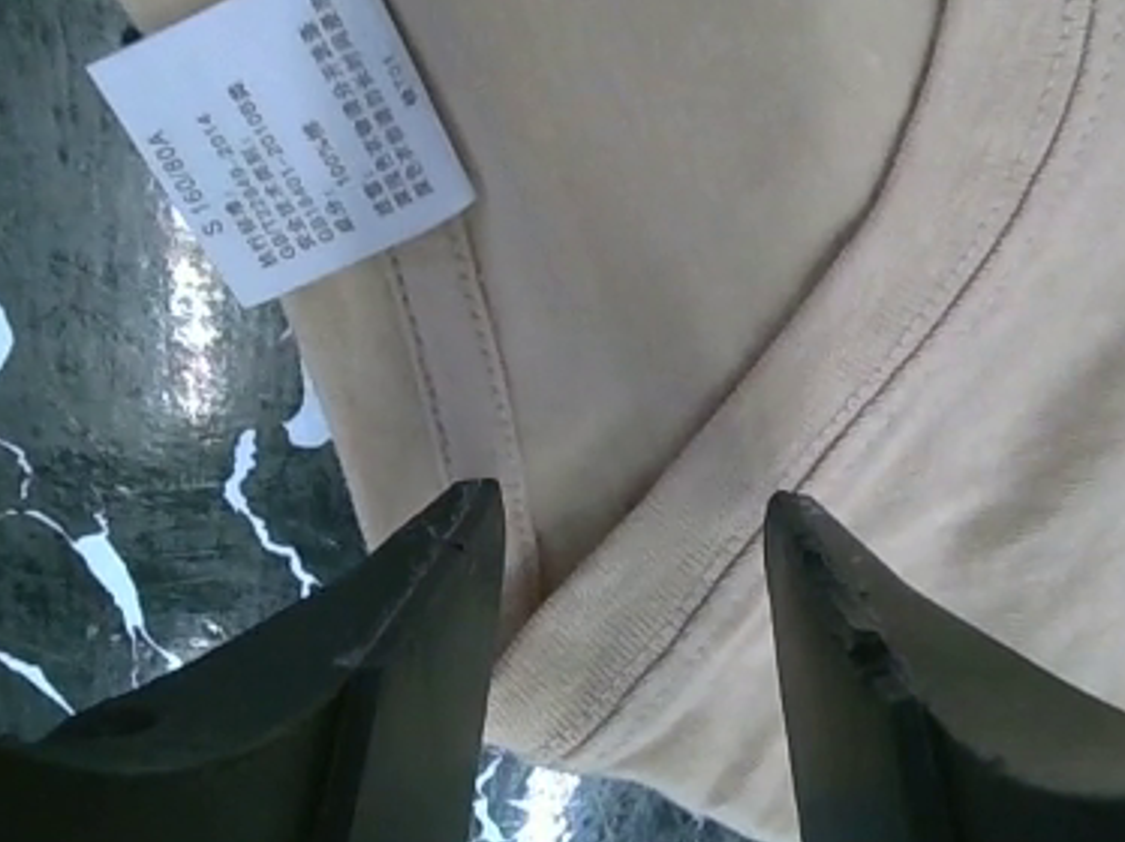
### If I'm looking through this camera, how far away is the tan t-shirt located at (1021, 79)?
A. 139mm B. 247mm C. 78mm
A

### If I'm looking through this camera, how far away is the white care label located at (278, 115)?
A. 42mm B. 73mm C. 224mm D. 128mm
D

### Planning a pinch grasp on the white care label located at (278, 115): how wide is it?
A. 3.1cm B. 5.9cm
A

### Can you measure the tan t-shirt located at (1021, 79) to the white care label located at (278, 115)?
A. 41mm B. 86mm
B

